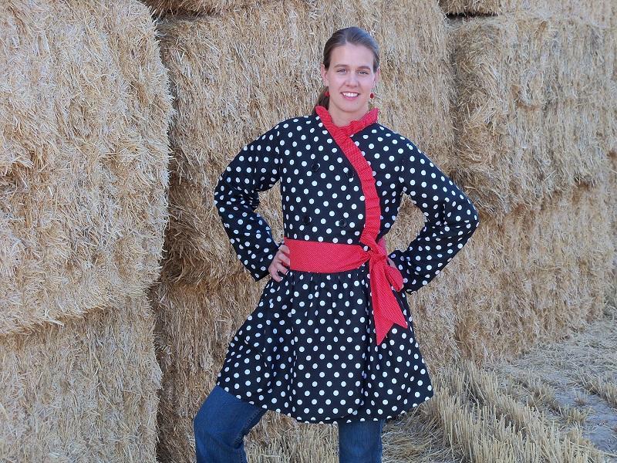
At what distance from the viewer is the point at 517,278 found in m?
4.55

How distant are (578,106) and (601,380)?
159 cm

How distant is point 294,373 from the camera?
89.6 inches

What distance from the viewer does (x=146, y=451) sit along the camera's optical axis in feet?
9.02

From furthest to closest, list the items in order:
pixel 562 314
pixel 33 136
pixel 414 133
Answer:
pixel 562 314, pixel 414 133, pixel 33 136

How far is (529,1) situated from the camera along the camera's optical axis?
14.3ft

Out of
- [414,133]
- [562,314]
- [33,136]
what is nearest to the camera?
[33,136]

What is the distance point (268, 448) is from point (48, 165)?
1614mm

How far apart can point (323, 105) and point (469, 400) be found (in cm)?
188

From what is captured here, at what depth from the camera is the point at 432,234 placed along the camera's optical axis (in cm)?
248

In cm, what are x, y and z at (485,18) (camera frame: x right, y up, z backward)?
(93, 112, -423)

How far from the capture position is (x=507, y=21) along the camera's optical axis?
4.16m

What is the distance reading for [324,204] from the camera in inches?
93.6

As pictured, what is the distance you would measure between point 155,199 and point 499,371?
239cm

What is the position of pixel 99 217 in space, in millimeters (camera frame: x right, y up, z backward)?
(-622, 43, -2385)

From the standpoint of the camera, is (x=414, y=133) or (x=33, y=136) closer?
(x=33, y=136)

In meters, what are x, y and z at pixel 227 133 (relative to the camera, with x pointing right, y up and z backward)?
(-0.30, 0.37, -3.01)

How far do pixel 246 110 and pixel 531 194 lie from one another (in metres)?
1.97

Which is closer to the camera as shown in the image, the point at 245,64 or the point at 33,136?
the point at 33,136

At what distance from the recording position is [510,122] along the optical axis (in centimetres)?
421

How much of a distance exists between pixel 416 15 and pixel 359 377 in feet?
7.02

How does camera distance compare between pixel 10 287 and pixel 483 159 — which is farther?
pixel 483 159

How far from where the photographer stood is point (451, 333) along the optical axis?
4148 millimetres
